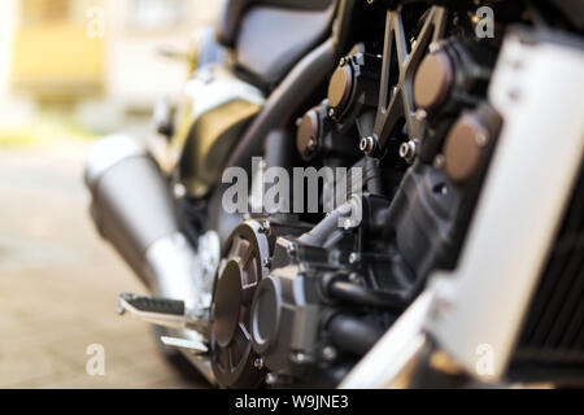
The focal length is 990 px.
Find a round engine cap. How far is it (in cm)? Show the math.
Position in the image: (465, 148)
Edge pixels: (457, 182), (473, 117)
Span in pixels = √((473 - 457)² + (182 - 117)²) = 67 px
Actual span ≈ 7.5 cm
Depth = focal length · actual span / span in pixels = 990 · 7.5 / 67 = 110.8 cm
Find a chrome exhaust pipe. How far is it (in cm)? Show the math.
Position in the image: (147, 222)
Edge pixels: (96, 143), (204, 313)
Span in pixels = √((204 - 96)² + (313 - 143)²) = 201 px
Actual span ≈ 39.3 cm
Depth = focal length · actual span / span in pixels = 990 · 39.3 / 201 = 193.6 cm
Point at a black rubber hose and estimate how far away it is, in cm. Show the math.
Position in the image: (365, 296)
Edge pixels: (328, 288), (405, 305)
Span in pixels = √((405 - 328)² + (305 - 288)²) = 79 px
Actual span ≈ 9.7 cm
Depth = focal length · actual span / span in pixels = 990 · 9.7 / 79 = 121.6 cm
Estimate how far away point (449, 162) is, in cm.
113.6
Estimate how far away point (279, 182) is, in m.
1.647
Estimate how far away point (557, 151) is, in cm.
103.8
